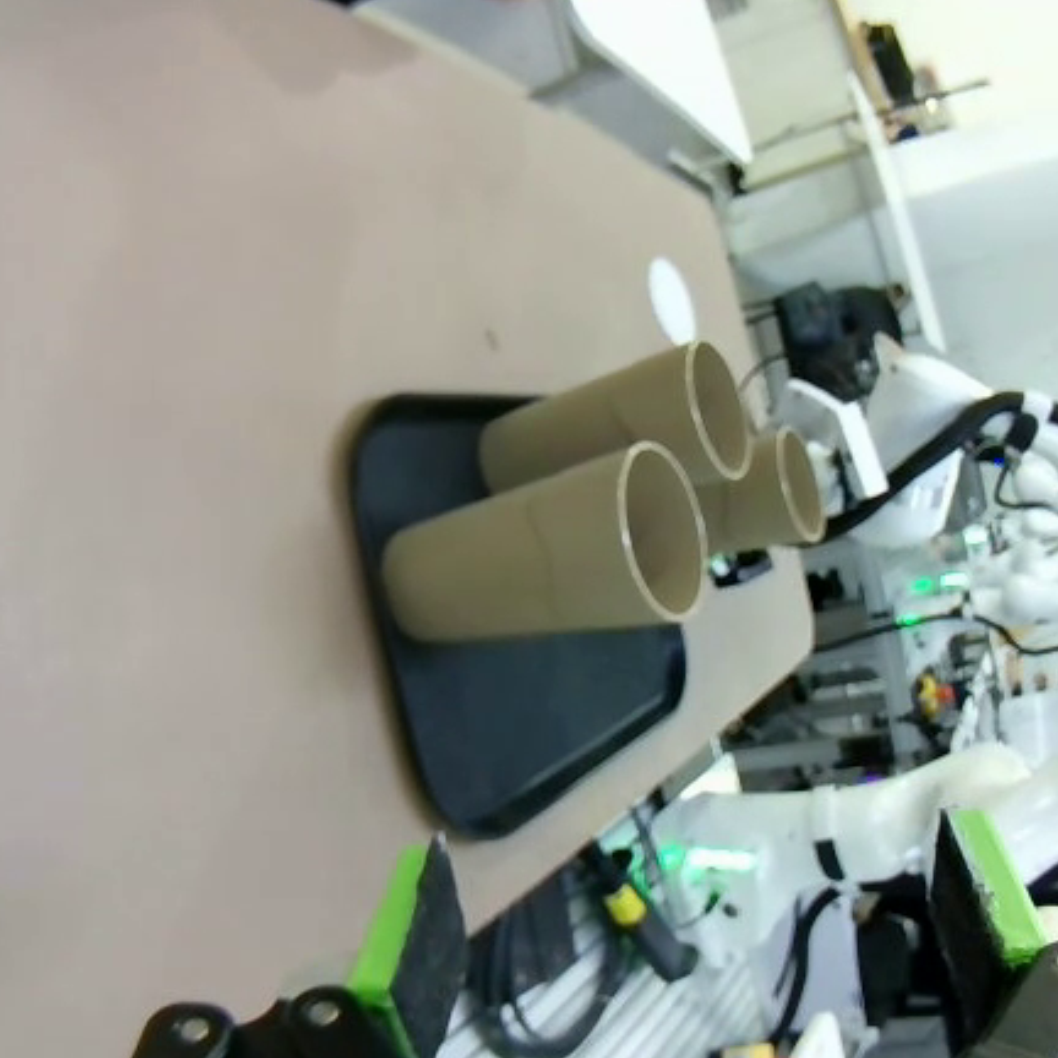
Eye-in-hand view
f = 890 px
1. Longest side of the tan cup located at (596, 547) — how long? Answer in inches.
6.6 in
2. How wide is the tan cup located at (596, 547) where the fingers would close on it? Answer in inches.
2.8 in
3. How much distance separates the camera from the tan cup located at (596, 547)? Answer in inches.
15.3 in
